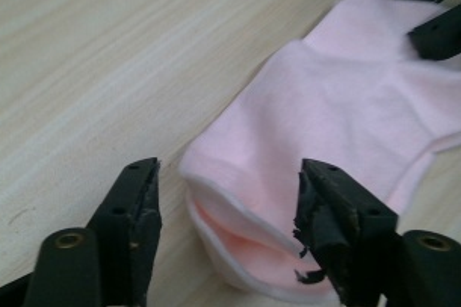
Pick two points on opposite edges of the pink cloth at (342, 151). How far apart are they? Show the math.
Actual size ≈ 9.2 cm
Endpoints: (258, 74), (404, 209)
Apparent size = √((404 - 258)² + (209 - 74)²) = 199 px
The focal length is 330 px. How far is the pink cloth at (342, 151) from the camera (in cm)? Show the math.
Depth = focal length · actual size / apparent size = 330 · 9.2 / 199 = 15.3 cm
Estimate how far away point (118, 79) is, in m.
0.161
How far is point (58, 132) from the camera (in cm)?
15.0
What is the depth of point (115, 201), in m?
0.077
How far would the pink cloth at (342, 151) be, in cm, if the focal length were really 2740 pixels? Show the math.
Depth = focal length · actual size / apparent size = 2740 · 9.2 / 199 = 126.7 cm
